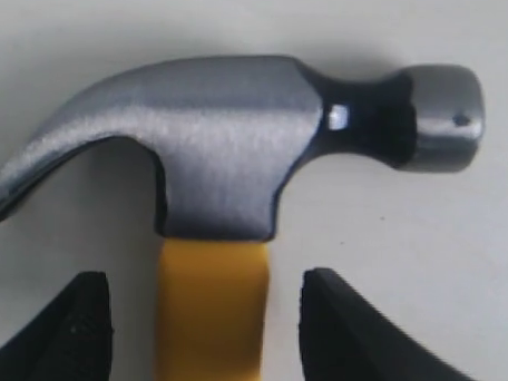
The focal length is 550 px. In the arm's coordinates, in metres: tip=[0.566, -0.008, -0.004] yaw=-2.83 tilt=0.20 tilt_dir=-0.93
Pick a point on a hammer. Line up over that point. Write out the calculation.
Hammer: at (228, 126)
Where the gripper would land: (208, 311)
Gap right in the picture ≈ 0.004 m
Gap up in the picture ≈ 0.042 m
Picture right, in the arm's axes = (cos(yaw), sin(yaw)) = (cos(-2.83), sin(-2.83)) = (-0.952, -0.307)
Picture up, in the arm's axes = (-sin(yaw), cos(yaw)) = (0.307, -0.952)
Move = gap right · picture right + gap up · picture up = 0.004 · (-0.952, -0.307) + 0.042 · (0.307, -0.952) = (0.009, -0.041) m
Target = tip + move = (0.566, -0.008) + (0.009, -0.041) = (0.575, -0.049) m
Length of the move = √(0.009² + (-0.041)²) = 0.042 m
Already lined up (within 0.02 m)? 0.042 ≥ 0.02, so no
